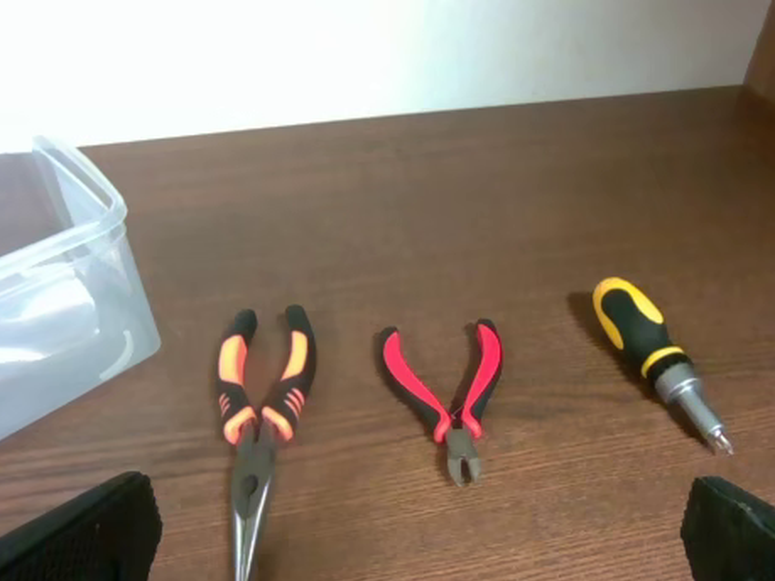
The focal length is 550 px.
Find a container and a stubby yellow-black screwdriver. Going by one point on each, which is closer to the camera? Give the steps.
Container: pixel (21, 321), depth: about 25.2 cm
Stubby yellow-black screwdriver: pixel (628, 313), depth: about 31.4 cm
Compare the depths: 25.2 < 31.4
Closer: container
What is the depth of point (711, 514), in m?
0.087
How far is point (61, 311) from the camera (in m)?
0.265
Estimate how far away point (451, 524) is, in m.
0.247
